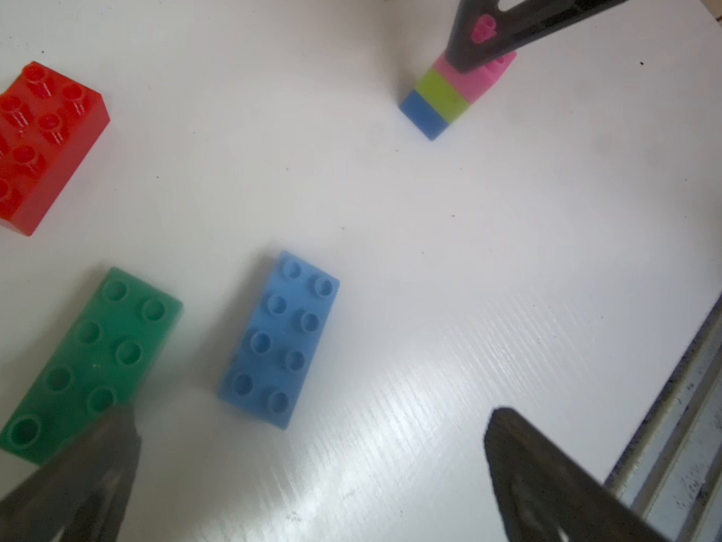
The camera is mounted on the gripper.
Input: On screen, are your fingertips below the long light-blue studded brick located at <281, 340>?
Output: Yes.
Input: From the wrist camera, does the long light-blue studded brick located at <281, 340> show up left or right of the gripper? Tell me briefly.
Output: Looks like left.
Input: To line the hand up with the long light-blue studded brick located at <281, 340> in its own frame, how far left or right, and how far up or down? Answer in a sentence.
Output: You'd move 0.013 metres left and 0.023 metres down.
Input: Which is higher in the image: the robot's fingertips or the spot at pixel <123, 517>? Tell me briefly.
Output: In the image, the robot's fingertips appear higher than the spot at pixel <123, 517>.
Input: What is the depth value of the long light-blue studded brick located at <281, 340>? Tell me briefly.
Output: Approximately 0.153 metres.
